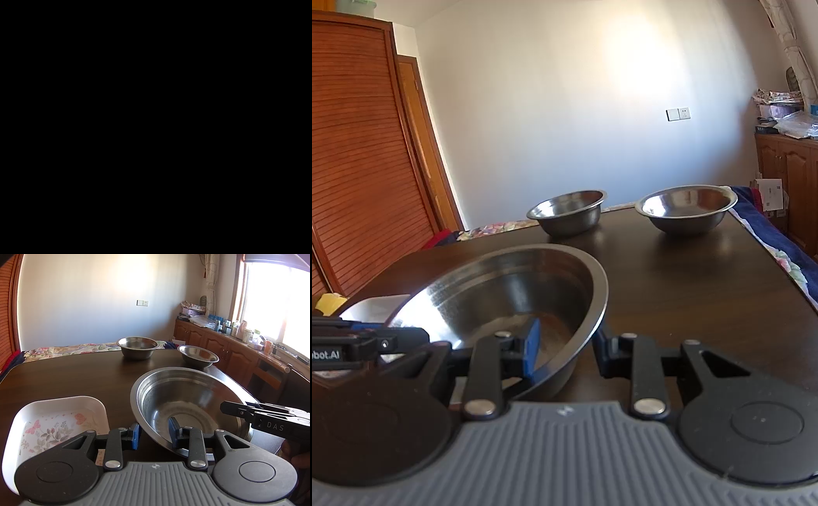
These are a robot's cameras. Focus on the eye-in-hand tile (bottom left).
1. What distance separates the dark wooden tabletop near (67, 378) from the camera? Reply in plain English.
0.29 m, roughly.
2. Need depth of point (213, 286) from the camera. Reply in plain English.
It's roughly 1.57 m from the lens.
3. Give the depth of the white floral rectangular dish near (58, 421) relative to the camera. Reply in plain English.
It's roughly 0.17 m from the lens.
